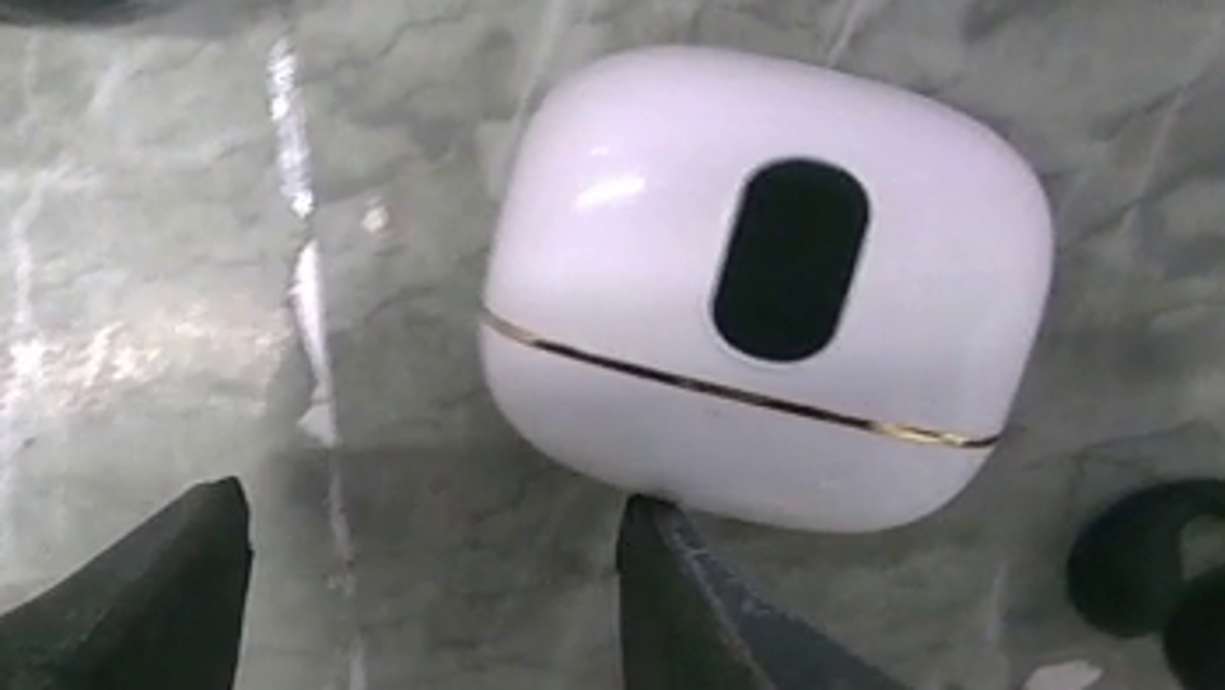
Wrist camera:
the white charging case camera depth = 13 centimeters
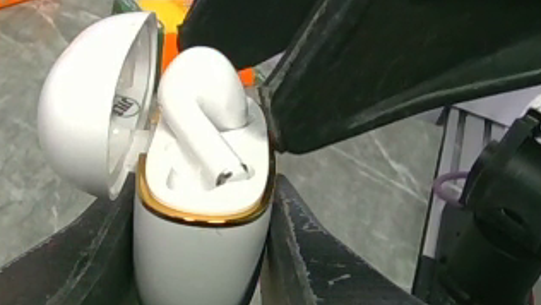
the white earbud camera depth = 12 centimeters
